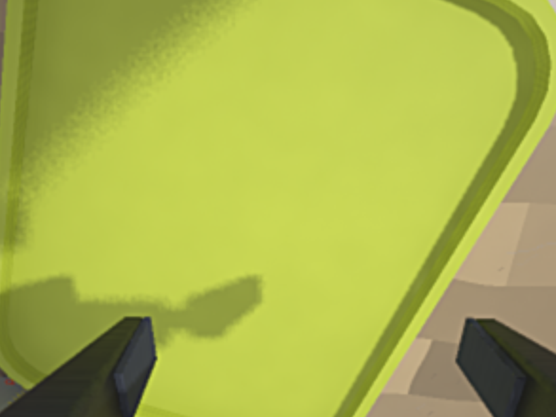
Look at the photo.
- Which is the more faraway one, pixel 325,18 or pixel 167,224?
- Pixel 167,224.
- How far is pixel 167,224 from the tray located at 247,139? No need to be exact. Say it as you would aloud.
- Seven centimetres.
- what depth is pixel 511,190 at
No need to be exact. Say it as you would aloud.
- Twenty centimetres.
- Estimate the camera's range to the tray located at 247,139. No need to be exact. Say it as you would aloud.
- Eighteen centimetres.
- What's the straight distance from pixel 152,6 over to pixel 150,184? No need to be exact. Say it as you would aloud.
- Eight centimetres.
